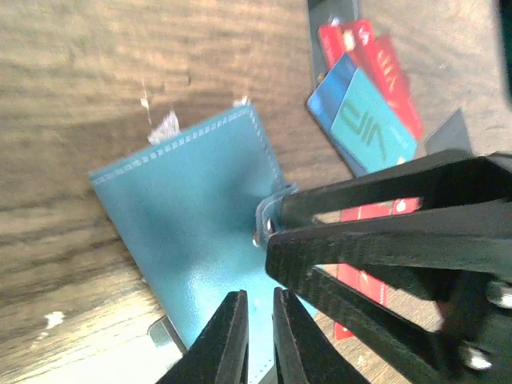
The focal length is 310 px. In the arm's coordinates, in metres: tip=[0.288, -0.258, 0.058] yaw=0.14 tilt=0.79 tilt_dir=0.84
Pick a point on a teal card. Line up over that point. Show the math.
Teal card: pixel (372, 120)
Where the gripper would land: (201, 285)
Offset right in the image ≈ 0.131 m
Offset up in the image ≈ 0.090 m
Image right, in the arm's axes = (cos(yaw), sin(yaw)) = (cos(0.14), sin(0.14)) = (0.990, 0.140)
Image up, in the arm's axes = (-sin(yaw), cos(yaw)) = (-0.140, 0.990)
Move = offset right × image right + offset up × image up = 0.131 × (0.990, 0.140) + 0.090 × (-0.140, 0.990) = (0.117, 0.107) m
New position = tip + move = (0.288, -0.258) + (0.117, 0.107) = (0.405, -0.151) m
Length of the move = √(0.117² + 0.107²) = 0.159 m
Lined up already (within 0.02 m)? 0.159 ≥ 0.02, so no
